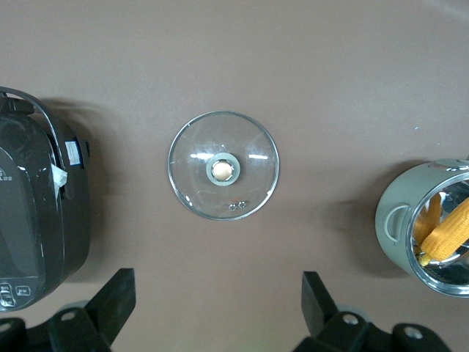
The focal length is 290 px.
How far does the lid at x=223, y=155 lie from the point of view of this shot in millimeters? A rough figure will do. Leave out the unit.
586
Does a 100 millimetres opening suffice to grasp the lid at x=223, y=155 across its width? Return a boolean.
false
